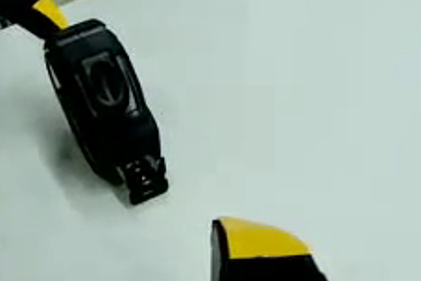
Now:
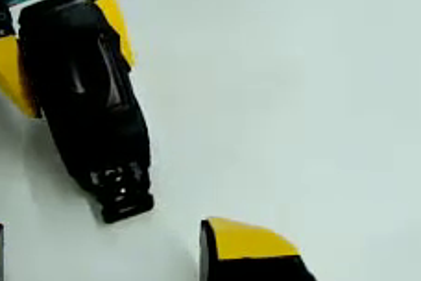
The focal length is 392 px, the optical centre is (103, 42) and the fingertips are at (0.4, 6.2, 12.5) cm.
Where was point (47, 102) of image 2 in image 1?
[78, 113]
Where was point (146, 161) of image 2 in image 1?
[158, 153]
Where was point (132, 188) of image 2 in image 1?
[150, 176]
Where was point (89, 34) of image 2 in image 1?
[110, 54]
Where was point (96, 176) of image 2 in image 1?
[121, 169]
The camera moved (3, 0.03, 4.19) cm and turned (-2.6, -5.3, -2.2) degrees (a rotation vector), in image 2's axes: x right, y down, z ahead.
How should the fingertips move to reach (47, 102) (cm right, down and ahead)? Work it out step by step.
Same point in image 1: (78, 113)
Lens distortion: small
With the camera's turn undone = (78, 113) rotated by (2.6, 5.3, 2.2) degrees = (112, 94)
Shift in x = 112 - 47 = 65 px
Pixels from centre = 112 - 103 = 9 px
Depth = (focal length × move right - pixels from centre × move ahead) / shift = (392 × 3 - 9 × 4.19) / 65 = (1176 - 37.71) / 65 = 1138.29 / 65 = 17.5 cm
Right of the camera = (x - centre x) × depth / focal length = (47 - 103) × 17.5 / 392 = -2.5 cm
Down from the camera = (y - centre y) × depth / focal length = (102 - 42) × 17.5 / 392 = 2.7 cm
From the fingertips = (right, down, depth) - fingertips = (-2.5, 2.7, 17.5) - (0.4, 6.2, 12.5) = (-2.9, -3.5, 5.0) cm
Between the fingers? no
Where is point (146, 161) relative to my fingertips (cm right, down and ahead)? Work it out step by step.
Same point in image 1: (158, 153)
Lens distortion: small
With the camera's turn undone = (158, 153) rotated by (2.6, 5.3, 2.2) degrees = (191, 138)
Shift in x = 191 - 146 = 45 px
Pixels from centre = 191 - 103 = 88 px
Depth = (focal length × move right - pixels from centre × move ahead) / shift = (392 × 3 - 88 × 4.19) / 45 = (1176 - 368.72) / 45 = 807.28 / 45 = 17.9 cm
Right of the camera ≈ 2.1 cm
Down from the camera ≈ 5.7 cm
From the fingertips = (right, down, depth) - fingertips = (2.1, 5.7, 17.9) - (0.4, 6.2, 12.5) = (1.7, -0.5, 5.4) cm
Between the fingers? no
